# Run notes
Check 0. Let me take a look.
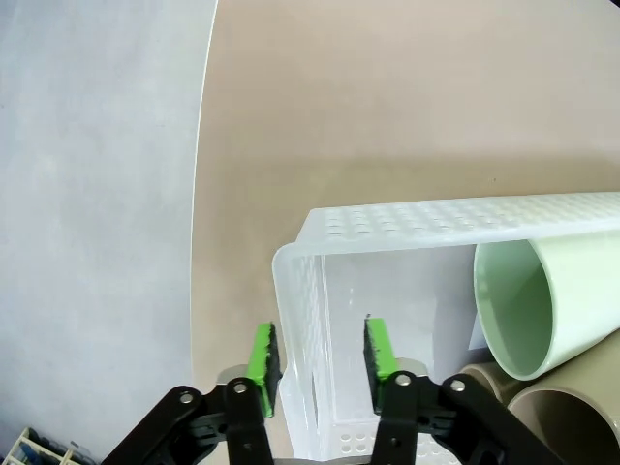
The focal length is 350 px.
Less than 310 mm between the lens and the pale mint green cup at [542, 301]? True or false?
True
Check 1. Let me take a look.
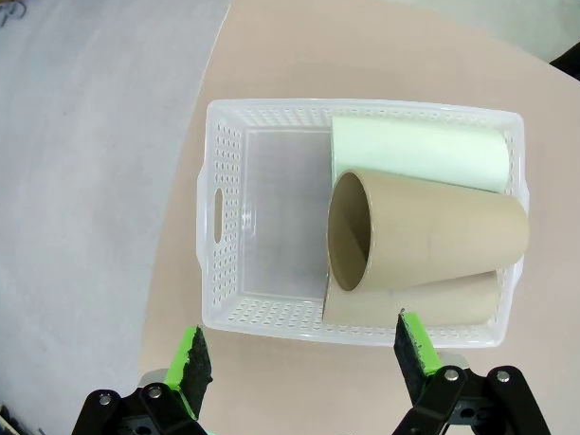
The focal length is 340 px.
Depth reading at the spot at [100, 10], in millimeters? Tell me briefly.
The camera is 1357 mm from the spot at [100, 10].
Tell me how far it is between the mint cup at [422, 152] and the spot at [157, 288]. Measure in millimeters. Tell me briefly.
roughly 340 mm
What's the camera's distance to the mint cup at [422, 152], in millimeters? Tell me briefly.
260 mm from the camera.
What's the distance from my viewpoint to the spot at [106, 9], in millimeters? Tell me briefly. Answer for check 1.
Around 1350 mm.
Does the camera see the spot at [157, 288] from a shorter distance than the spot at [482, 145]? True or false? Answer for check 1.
False
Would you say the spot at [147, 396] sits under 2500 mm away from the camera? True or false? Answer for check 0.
True
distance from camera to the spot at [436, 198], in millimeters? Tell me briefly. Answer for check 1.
Close to 227 mm.
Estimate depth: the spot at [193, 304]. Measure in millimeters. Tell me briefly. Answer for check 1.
It's 396 mm away.
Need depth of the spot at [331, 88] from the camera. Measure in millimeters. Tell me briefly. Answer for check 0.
Approximately 171 mm.
